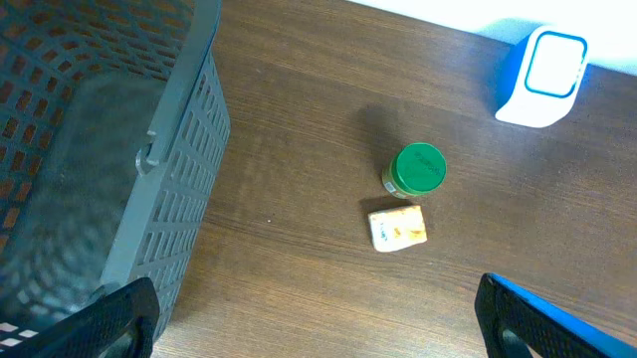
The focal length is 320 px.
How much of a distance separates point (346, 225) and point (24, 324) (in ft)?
1.50

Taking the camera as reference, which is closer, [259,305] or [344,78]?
[259,305]

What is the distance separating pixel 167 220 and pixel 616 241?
2.127ft

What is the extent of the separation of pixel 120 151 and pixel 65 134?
0.09 meters

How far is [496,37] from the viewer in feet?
1.79

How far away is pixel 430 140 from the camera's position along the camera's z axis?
51.8 cm

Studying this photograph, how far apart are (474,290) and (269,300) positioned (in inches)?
12.01

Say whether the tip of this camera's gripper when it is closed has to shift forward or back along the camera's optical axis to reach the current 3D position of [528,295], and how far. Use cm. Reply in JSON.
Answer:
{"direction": "back", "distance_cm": 1.9}

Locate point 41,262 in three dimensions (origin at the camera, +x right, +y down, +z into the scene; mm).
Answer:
(-388, 114, 445)

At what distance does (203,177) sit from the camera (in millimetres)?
404

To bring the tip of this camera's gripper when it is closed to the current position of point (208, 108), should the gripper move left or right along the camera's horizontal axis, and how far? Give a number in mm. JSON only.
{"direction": "left", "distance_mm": 116}

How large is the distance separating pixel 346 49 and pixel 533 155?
13.91 inches

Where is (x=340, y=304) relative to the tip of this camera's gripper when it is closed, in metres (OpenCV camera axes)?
(0.031, 0.147, 0.373)

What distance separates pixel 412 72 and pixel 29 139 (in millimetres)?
567

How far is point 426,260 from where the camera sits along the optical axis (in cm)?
48.6

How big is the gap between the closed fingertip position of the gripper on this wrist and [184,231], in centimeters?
32.5

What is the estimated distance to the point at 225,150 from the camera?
1.635 ft

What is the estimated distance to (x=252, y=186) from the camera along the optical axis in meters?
0.49

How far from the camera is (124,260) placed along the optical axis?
0.21m

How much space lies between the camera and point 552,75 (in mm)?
464

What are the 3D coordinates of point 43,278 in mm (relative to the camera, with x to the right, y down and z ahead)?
(-382, 137, 442)

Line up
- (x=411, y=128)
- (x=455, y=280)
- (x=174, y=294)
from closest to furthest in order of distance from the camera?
(x=174, y=294), (x=455, y=280), (x=411, y=128)

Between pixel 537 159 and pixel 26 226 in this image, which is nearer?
pixel 26 226

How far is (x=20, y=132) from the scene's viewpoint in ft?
1.34

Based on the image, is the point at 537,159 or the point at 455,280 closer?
the point at 455,280

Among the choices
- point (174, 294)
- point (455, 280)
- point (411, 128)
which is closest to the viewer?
point (174, 294)

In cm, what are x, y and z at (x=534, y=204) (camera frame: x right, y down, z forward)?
(34.2, 3.8, 51.0)
